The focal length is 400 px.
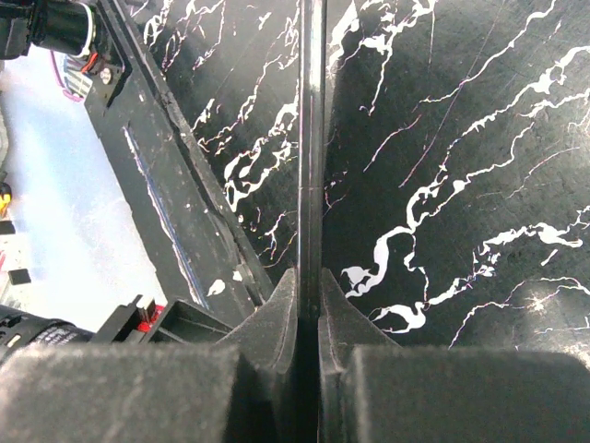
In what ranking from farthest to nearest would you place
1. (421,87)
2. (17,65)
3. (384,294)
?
(17,65), (384,294), (421,87)

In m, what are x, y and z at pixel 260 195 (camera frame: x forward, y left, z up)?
(0.350, 0.030, 0.023)

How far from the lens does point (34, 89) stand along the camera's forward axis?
0.666 meters

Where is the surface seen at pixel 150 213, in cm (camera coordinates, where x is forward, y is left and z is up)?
(46.4, 16.4, 0.9)

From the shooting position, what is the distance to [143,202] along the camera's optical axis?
0.472m

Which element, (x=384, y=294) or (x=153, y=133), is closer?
(x=384, y=294)

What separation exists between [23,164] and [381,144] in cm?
70.5

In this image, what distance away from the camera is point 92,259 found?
57.0 centimetres

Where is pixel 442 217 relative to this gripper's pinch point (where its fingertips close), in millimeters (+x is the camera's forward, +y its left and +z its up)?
(97, -93, 22)

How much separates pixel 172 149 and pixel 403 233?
276mm

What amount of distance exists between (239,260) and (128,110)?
247 millimetres

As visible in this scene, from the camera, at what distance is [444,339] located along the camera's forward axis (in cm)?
25.0

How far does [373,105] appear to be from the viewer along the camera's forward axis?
27.3cm

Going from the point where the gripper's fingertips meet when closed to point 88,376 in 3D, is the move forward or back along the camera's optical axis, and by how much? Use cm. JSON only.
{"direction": "back", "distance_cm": 11.6}

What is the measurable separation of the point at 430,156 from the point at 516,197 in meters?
0.057

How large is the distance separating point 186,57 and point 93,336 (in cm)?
29.5

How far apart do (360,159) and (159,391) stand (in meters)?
0.262

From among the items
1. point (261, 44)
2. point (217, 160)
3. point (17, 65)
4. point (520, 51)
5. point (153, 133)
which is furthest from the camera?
point (17, 65)

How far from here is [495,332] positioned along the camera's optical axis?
0.229 metres

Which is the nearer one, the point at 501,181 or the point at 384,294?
the point at 501,181

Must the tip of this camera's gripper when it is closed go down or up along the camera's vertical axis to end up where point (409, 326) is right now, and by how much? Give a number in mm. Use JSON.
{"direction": "down", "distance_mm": 52}

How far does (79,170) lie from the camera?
0.577m

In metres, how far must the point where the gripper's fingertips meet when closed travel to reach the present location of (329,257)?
0.158

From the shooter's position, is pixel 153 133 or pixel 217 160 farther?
pixel 153 133

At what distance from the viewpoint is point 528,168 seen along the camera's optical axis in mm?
214

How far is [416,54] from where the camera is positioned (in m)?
0.251

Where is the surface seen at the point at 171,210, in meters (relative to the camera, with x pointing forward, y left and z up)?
(0.438, 0.132, 0.011)
